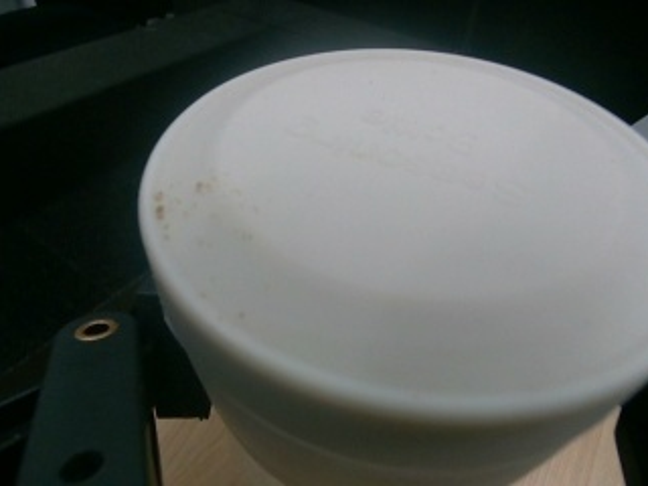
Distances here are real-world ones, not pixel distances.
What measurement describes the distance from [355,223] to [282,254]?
0.042 ft

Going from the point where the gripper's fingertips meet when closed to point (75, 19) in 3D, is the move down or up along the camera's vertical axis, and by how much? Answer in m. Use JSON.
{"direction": "up", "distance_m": 0.648}

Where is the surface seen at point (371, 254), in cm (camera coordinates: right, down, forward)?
(0.7, 0.2, 6.6)

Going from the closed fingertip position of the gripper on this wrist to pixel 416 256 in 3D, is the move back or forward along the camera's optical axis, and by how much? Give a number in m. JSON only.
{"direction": "back", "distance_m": 0.047}

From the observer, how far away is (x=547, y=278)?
64mm

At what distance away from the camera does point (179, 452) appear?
0.253 meters

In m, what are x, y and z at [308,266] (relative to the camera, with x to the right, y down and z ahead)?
(-0.002, 0.003, 0.065)

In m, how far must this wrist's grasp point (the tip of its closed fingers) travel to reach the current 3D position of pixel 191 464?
0.197

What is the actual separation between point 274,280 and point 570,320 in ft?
0.137

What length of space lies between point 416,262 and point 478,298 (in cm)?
1.0

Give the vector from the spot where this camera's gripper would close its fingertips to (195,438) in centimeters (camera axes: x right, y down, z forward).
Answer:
(-8.6, 10.7, 14.5)

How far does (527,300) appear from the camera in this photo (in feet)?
0.203

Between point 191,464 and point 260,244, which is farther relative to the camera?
point 191,464

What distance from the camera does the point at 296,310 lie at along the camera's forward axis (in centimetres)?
6.1

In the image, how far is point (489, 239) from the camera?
0.225 feet

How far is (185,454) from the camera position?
0.827 ft

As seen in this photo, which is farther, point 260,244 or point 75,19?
point 75,19

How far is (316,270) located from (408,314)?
0.014 m

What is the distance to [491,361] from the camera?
5.6 cm

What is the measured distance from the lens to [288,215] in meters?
0.071

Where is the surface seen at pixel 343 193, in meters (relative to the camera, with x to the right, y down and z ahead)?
(0.003, -0.008, 0.074)

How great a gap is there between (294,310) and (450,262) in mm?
24

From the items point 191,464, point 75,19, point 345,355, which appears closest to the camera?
point 345,355

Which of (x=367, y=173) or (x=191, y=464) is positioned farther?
(x=191, y=464)

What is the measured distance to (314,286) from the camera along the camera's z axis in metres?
0.063

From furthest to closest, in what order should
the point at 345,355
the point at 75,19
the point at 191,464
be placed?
the point at 75,19 > the point at 191,464 > the point at 345,355
